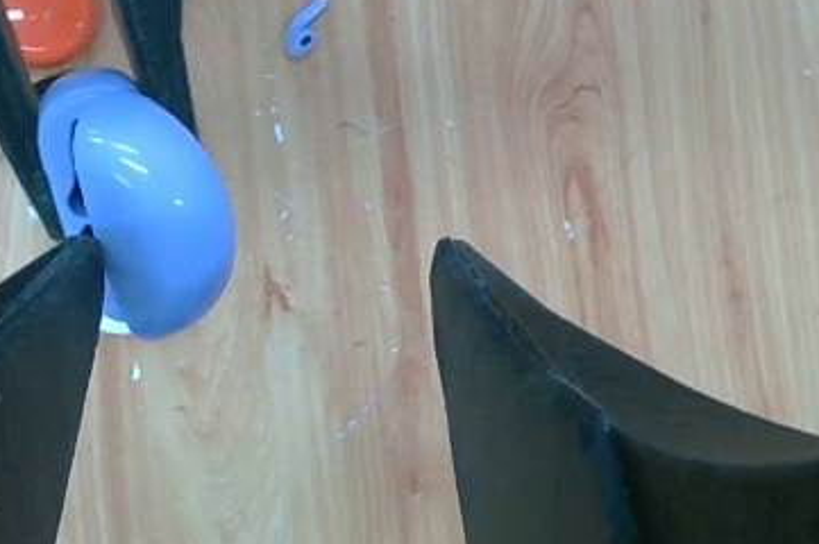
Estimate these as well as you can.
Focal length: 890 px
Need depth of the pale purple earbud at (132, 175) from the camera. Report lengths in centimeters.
14.6 centimeters
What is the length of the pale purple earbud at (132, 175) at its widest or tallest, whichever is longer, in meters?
0.049 meters
